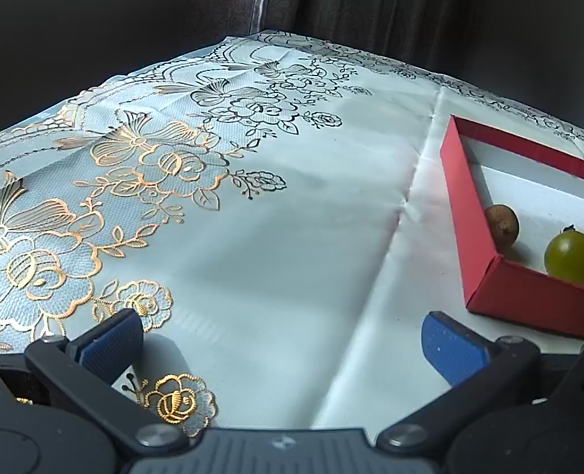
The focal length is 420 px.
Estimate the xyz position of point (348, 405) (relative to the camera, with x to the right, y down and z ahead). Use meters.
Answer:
(0.021, 0.061, 0.145)

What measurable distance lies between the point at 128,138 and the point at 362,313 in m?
0.193

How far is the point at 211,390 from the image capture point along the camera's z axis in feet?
0.458

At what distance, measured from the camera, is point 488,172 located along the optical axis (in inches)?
12.57

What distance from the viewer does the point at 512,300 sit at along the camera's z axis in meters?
0.180

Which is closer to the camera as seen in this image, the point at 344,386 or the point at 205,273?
the point at 344,386

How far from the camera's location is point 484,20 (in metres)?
1.088

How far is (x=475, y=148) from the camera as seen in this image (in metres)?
0.321

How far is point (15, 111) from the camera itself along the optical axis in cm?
59.5

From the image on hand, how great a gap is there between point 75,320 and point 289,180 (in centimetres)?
15.5

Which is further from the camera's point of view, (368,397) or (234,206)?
(234,206)

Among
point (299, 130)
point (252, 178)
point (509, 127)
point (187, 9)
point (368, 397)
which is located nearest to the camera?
point (368, 397)

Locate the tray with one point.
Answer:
[456,169]

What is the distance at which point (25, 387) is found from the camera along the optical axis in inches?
3.29

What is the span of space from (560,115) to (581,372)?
4.166 feet

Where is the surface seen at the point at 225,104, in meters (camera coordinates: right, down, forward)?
(-0.056, -0.111, 0.339)

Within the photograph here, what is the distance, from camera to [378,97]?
42.4cm

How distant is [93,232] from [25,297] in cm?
5.2
